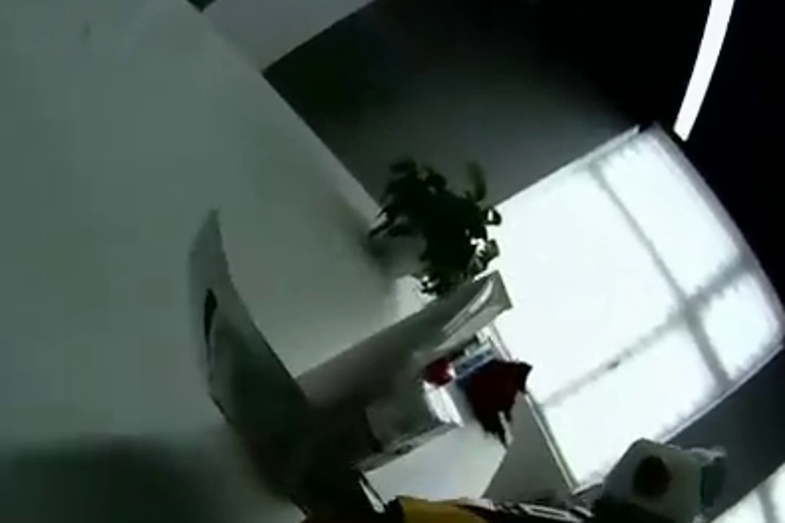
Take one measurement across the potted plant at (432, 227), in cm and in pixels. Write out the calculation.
Physical span ≈ 27.9 cm
Endpoints: (379, 223), (488, 233)
Span in pixels = √((488 − 379)² + (233 − 223)²) = 109 px
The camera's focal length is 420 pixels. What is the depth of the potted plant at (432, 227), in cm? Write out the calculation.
Distance from the camera = focal length × physical span / span in pixels = 420 × 27.9 / 109 = 107.5 cm
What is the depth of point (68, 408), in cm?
15.1
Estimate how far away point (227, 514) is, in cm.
20.6
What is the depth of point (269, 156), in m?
0.677
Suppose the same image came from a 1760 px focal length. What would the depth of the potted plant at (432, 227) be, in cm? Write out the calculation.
Distance from the camera = focal length × physical span / span in pixels = 1760 × 27.9 / 109 = 450.5 cm
